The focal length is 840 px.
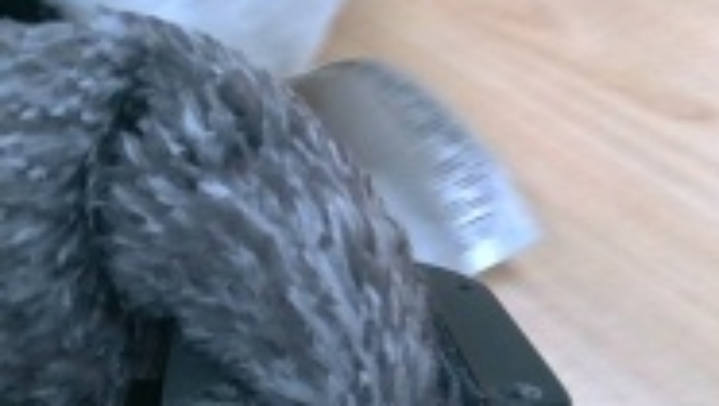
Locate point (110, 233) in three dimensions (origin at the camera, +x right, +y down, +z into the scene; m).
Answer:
(-0.028, 0.003, 0.091)

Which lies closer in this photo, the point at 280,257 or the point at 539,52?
the point at 280,257

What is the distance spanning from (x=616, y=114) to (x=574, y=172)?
2.1cm

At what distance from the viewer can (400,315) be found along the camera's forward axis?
81 mm

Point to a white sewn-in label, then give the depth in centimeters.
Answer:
(419, 160), 19.9 centimeters

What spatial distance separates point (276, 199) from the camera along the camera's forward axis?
0.277ft

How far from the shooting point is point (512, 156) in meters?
0.219

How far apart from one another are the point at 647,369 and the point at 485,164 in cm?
6.0

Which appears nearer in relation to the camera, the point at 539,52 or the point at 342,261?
the point at 342,261

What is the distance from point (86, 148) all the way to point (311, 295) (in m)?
0.031

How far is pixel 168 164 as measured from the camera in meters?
0.088

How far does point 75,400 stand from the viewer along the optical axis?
0.337ft

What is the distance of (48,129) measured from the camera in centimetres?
8.8

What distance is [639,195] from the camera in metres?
0.216

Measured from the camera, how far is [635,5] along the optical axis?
243mm

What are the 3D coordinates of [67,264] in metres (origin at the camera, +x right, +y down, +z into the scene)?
(-0.033, 0.007, 0.091)
